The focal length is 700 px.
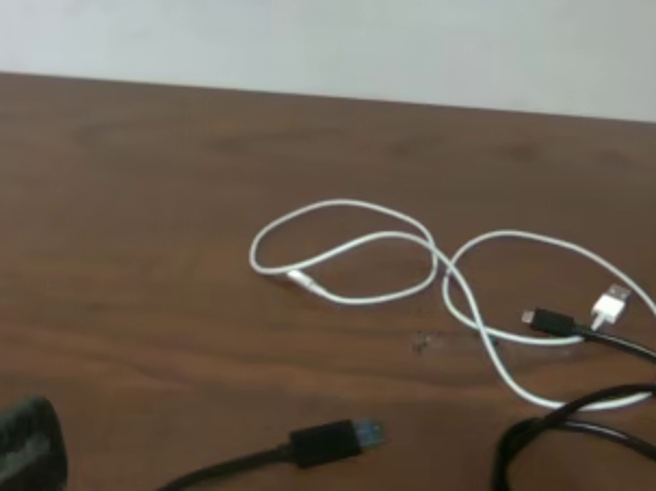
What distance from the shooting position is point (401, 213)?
0.45m

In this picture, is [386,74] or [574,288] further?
[386,74]

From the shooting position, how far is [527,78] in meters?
0.57

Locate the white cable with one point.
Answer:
[609,303]

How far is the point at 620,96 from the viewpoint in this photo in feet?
1.85

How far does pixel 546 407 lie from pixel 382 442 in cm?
8.0

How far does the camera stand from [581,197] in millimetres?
472

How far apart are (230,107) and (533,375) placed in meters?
0.35

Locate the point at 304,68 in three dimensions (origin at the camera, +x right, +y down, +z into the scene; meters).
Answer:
(-0.018, -0.149, 0.590)

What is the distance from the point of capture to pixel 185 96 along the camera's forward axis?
0.60m

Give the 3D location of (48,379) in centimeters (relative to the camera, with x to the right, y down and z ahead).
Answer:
(-12.5, 6.0, 33.5)

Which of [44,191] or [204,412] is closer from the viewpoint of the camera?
[204,412]

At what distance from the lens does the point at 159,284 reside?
1.287ft

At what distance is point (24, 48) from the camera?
0.61 metres

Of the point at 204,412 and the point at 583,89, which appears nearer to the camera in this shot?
the point at 204,412

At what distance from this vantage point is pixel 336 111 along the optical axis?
22.83 inches

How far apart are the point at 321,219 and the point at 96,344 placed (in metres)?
0.16

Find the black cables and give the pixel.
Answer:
(334, 442)

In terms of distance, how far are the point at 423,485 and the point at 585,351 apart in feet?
0.39
